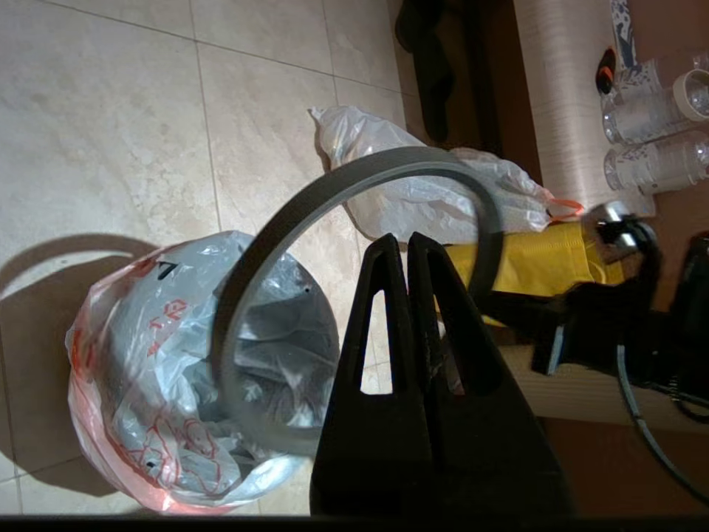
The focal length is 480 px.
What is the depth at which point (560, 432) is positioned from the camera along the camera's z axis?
124.9 cm

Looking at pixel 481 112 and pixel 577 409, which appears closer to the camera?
pixel 577 409

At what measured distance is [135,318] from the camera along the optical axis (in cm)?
40.3

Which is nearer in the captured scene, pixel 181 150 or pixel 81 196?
pixel 81 196

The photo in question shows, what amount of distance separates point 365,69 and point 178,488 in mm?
947

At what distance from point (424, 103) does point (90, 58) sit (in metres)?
0.76

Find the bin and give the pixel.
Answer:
(301, 324)

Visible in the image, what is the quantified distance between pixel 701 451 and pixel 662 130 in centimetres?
68.6

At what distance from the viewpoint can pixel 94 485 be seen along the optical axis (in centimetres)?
61.5

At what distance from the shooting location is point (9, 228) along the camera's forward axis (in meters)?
0.60

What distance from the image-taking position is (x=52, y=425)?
59.7cm

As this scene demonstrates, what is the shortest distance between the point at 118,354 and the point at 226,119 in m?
0.55

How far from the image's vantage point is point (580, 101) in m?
0.84

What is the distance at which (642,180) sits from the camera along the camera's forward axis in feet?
2.77

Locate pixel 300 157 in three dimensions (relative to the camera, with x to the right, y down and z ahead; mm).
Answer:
(-102, -207, 923)

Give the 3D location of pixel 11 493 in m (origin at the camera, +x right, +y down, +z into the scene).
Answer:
(-0.402, 0.267, 0.559)

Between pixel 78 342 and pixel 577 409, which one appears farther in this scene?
pixel 577 409

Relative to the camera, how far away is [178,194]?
0.75 m
